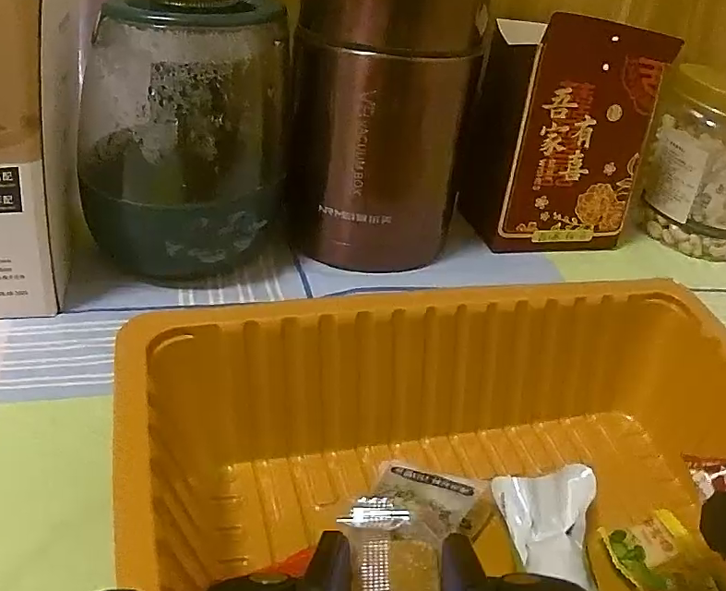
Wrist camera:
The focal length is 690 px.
**Question:** Does the brown canister at (386, 110) appear deeper in the image than the orange tray at (141, 387)?
**Answer:** Yes

**Question:** camera to the red carton at (579, 138) distance pls
A rough figure will do.
**Answer:** Approximately 431 millimeters

**Question:** Between the orange tray at (141, 387) and the brown canister at (386, 110), what's the distance? A rough figure will do.
**Answer:** Approximately 224 millimeters

**Question:** Distance of point (723, 587) from the lens? A rough figure will do.
**Answer:** Approximately 238 millimeters

**Question:** Is point (110, 335) more distant from the camera than 500 millimeters?
**Answer:** No

**Question:** Please determine how far apart the red carton at (579, 138) and point (107, 182) are. A rough figure will do.
**Answer:** Approximately 292 millimeters

